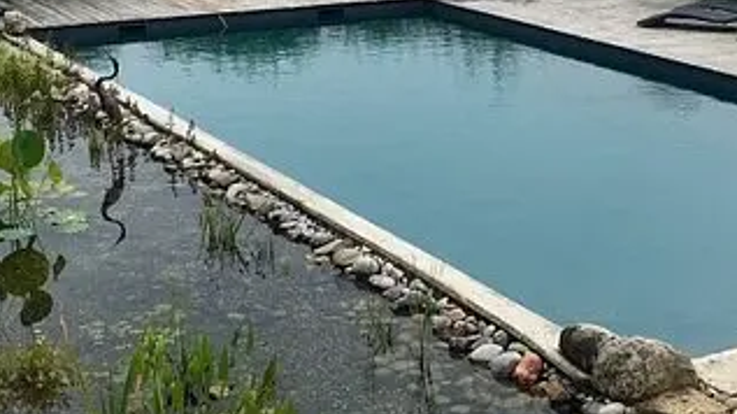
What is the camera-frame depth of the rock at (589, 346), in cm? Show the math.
Edges: (602, 326), (574, 367)
Actual size across the line of sight: about 15.8 cm
Apparent size = sqrt((602 - 574)^2 + (367 - 326)^2) = 50 px
Focal length: about 1410 px
Distance = focal length * actual size / apparent size = 1410 * 15.8 / 50 = 445.6 cm
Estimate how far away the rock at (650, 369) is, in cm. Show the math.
Edges: (590, 371), (696, 370)
Actual size across the line of sight: about 31.9 cm
Apparent size = sqrt((696 - 590)^2 + (371 - 370)^2) = 106 px
Distance = focal length * actual size / apparent size = 1410 * 31.9 / 106 = 424.3 cm
